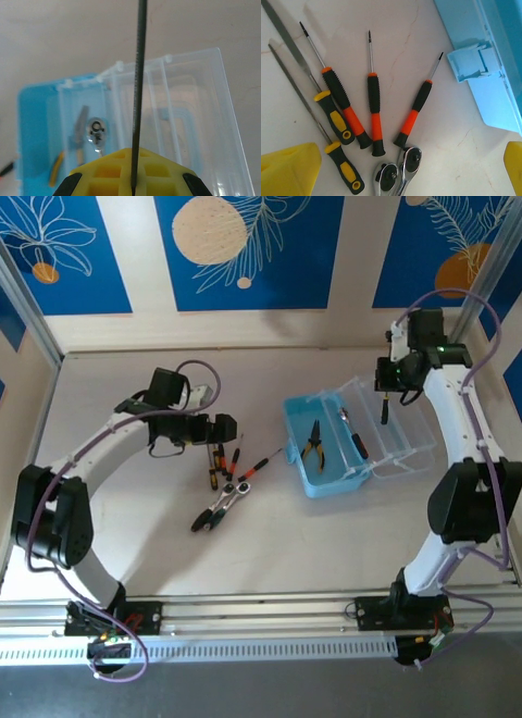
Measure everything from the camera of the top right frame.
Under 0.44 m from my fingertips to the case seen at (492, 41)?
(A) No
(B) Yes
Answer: B
